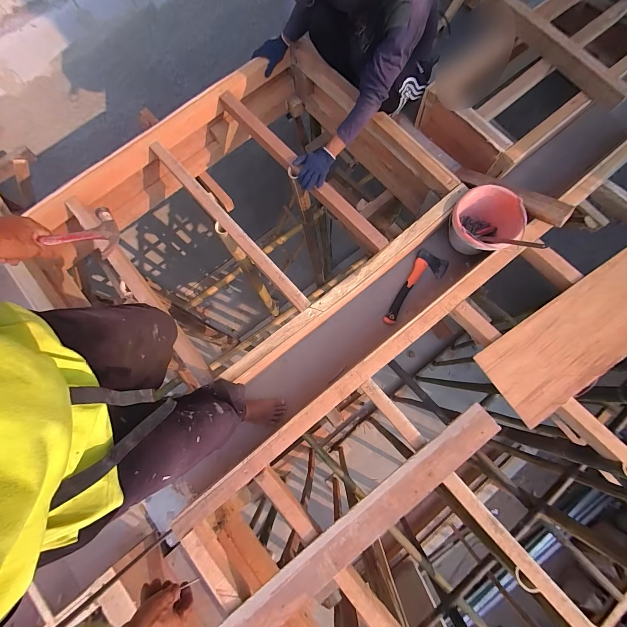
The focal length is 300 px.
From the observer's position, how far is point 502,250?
1.077 metres

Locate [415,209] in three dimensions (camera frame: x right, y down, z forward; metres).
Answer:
(0.495, -0.506, 1.452)

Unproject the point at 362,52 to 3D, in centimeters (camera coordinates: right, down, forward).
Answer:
(18.7, -99.9, 114.5)

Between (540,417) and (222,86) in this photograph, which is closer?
(540,417)

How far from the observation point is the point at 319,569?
0.866 meters

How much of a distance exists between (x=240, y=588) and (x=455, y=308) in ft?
3.674

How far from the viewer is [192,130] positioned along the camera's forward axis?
4.317 ft

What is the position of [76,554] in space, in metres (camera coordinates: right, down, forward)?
(-0.805, 0.819, 1.017)

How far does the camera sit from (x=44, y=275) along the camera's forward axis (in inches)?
52.96

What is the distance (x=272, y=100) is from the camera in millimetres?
1517

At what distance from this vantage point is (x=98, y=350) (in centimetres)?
52.6

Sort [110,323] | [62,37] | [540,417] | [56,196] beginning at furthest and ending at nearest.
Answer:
1. [62,37]
2. [56,196]
3. [540,417]
4. [110,323]

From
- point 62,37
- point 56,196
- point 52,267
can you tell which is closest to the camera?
point 56,196

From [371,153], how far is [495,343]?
3.267 ft

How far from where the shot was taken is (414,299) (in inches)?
49.61

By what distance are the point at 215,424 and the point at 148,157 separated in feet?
3.980

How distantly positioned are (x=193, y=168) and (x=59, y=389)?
1.467 m

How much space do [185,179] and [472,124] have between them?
1.220m

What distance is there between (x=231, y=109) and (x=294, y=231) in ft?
4.943

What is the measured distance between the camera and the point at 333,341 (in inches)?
51.00

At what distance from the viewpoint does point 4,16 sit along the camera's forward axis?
5.386 ft

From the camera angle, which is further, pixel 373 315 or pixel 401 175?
pixel 401 175

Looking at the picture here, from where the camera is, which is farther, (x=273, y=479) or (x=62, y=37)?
(x=62, y=37)
